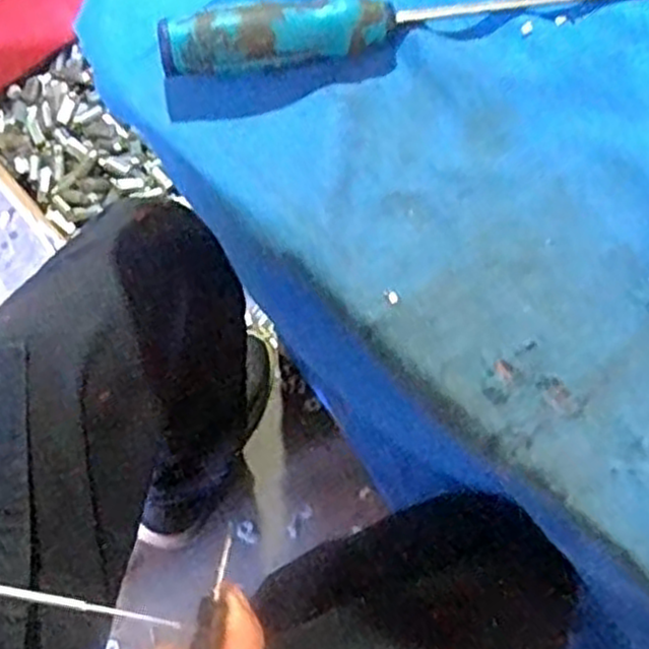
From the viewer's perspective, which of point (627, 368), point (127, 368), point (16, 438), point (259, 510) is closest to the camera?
point (627, 368)

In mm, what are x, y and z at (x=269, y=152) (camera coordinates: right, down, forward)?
(-25, -78, 354)

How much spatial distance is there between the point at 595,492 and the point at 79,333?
297 millimetres

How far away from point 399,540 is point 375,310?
0.801 feet

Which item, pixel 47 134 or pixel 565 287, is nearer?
pixel 565 287

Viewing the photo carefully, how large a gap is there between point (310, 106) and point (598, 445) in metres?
0.191

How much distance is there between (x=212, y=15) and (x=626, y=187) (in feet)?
0.649

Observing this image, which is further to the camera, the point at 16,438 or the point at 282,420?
the point at 282,420

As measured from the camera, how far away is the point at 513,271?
1.125ft

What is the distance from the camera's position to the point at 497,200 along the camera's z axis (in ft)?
1.160

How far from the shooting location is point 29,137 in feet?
3.287

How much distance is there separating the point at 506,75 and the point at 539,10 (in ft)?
0.130

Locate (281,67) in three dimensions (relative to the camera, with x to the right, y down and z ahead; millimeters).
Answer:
(-19, -117, 354)

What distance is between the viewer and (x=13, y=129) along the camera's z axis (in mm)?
998

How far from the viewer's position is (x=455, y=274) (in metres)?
0.341

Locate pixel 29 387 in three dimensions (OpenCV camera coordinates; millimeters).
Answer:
(-167, 36, 439)

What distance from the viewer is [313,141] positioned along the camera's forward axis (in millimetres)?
356

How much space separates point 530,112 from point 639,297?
0.316 feet

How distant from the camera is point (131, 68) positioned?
1.206ft

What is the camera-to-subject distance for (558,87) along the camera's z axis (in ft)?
1.211

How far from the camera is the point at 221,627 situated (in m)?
0.303

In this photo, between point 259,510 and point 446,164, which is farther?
point 259,510

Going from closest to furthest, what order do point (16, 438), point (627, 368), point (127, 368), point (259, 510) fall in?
point (627, 368), point (16, 438), point (127, 368), point (259, 510)
